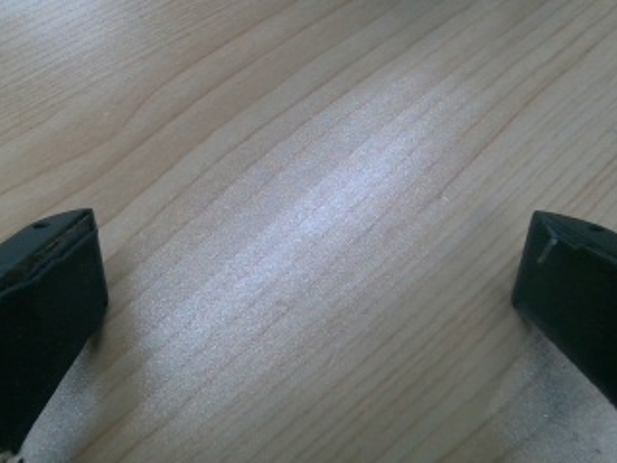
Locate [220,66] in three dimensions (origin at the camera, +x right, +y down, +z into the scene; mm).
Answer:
(-26, -49, 122)

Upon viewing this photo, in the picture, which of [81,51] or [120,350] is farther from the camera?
[81,51]

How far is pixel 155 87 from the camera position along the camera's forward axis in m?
0.118

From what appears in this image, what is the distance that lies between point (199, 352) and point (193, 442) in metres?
0.018

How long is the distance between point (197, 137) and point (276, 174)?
0.024m

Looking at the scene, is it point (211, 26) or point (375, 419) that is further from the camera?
point (211, 26)

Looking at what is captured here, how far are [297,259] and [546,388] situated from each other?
0.062 metres

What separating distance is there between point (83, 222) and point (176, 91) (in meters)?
0.057

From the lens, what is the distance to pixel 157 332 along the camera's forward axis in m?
0.092

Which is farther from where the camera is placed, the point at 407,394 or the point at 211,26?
the point at 211,26

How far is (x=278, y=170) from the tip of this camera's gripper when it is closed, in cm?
1.3

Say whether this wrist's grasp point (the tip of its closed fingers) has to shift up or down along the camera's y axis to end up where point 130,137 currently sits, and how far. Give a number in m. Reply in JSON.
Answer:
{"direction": "up", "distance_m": 0.021}

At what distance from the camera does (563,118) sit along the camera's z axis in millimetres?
124

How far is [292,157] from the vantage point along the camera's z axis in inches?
4.42

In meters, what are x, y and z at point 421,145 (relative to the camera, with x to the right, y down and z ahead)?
(0.031, -0.024, 0.117)

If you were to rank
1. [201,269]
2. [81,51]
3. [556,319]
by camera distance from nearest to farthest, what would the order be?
[556,319] < [201,269] < [81,51]

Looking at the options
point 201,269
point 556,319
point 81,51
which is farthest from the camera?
point 81,51

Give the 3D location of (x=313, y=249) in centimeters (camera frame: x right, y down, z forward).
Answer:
(0.1, 0.4, 10.3)

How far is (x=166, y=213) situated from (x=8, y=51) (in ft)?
0.246

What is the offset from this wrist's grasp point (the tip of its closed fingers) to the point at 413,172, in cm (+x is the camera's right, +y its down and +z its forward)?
(3.0, -1.1, 0.6)

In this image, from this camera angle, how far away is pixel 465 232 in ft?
0.353

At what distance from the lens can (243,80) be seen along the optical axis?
0.121 meters

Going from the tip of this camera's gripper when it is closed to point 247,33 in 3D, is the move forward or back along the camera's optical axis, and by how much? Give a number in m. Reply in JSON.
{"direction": "forward", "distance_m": 0.020}

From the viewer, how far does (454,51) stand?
13.1cm

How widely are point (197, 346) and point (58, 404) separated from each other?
1.22 inches

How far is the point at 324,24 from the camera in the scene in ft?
0.433

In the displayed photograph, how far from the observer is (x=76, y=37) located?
0.123m
